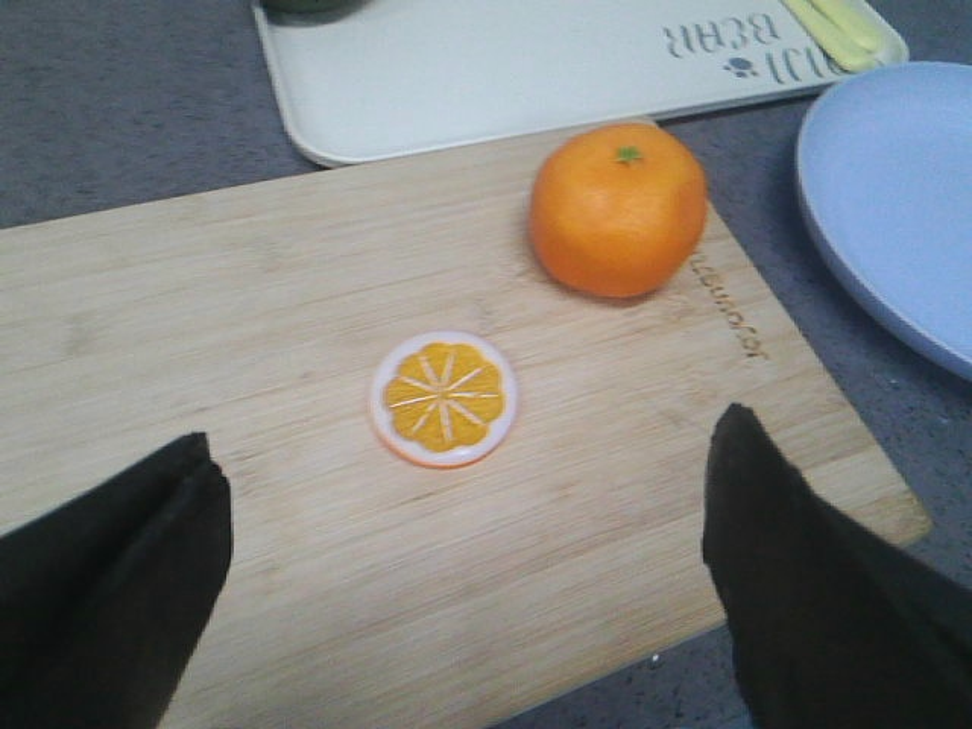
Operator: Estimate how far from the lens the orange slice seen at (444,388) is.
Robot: 29 cm, roughly.
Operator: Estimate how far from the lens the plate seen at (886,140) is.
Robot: 42 cm, roughly.
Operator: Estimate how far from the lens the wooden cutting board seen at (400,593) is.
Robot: 24 cm, roughly.
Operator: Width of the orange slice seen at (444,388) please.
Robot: Roughly 6 cm.
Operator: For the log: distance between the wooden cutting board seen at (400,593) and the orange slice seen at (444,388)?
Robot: Roughly 8 cm.
